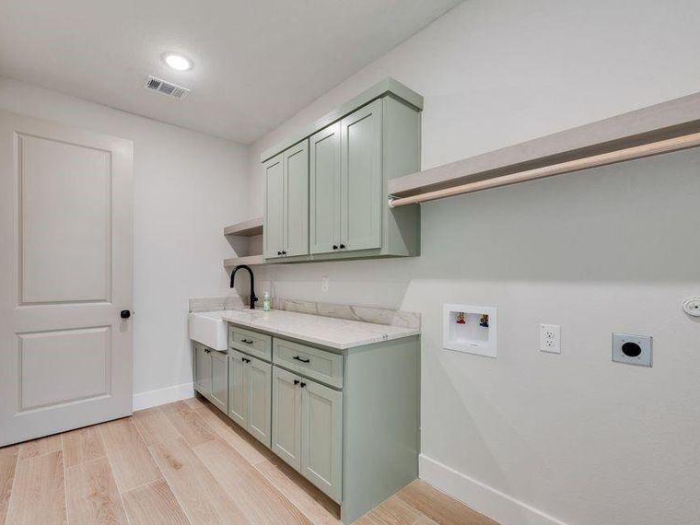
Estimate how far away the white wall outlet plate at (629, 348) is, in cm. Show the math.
Edge pixels: (611, 350), (652, 350)
Physical size ≈ 15.9 cm
Apparent size = 652 − 611 = 41 px
Focal length ≈ 330 px
Distance = focal length × physical size / apparent size = 330 × 15.9 / 41 = 128.0 cm
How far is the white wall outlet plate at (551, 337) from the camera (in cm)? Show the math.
Edge pixels: (550, 324), (550, 353)
Physical size ≈ 13.0 cm
Apparent size = 353 − 324 = 29 px
Distance = focal length × physical size / apparent size = 330 × 13.0 / 29 = 147.9 cm
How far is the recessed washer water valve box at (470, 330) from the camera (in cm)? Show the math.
Edge pixels: (443, 330), (497, 330)
Physical size ≈ 29.2 cm
Apparent size = 497 − 443 = 54 px
Distance = focal length × physical size / apparent size = 330 × 29.2 / 54 = 178.4 cm
